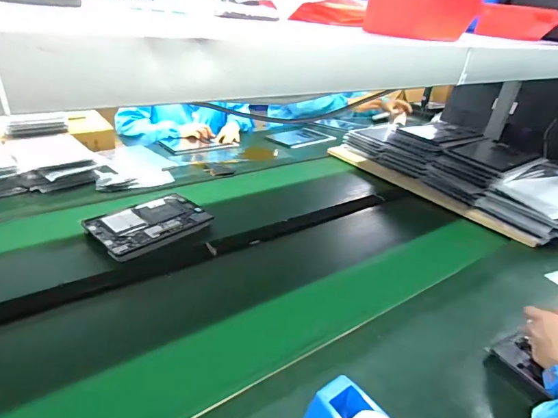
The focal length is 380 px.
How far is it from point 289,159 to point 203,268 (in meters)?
0.77

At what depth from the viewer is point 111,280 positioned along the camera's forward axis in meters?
0.70

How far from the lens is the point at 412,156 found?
1.30 metres

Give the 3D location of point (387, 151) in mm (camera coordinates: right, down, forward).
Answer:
(371, -201, 1360)

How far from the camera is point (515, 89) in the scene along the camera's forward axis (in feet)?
4.64

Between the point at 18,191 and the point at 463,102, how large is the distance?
166.2cm

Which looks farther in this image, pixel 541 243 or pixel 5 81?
pixel 541 243

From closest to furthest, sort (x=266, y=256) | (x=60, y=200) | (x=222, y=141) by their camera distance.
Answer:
(x=266, y=256) → (x=60, y=200) → (x=222, y=141)

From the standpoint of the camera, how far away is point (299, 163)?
1.42 meters

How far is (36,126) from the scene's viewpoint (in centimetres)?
114.4

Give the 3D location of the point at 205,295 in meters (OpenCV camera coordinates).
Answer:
(-0.154, 0.179, 0.786)

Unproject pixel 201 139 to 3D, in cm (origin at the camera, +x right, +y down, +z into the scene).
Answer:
(-31.4, -28.1, 150.7)

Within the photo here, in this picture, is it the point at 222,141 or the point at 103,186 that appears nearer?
the point at 103,186

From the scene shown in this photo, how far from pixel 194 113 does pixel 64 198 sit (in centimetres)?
76.6

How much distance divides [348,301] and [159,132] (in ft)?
3.41

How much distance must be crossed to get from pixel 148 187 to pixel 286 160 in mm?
583

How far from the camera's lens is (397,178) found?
1321mm

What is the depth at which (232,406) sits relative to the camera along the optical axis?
52.1cm

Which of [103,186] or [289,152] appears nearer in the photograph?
[103,186]

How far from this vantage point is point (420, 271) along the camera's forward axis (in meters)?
0.86

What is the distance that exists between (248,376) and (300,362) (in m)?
0.09

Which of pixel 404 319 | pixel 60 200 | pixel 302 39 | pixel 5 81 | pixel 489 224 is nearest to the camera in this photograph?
pixel 5 81

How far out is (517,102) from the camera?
60.46 inches
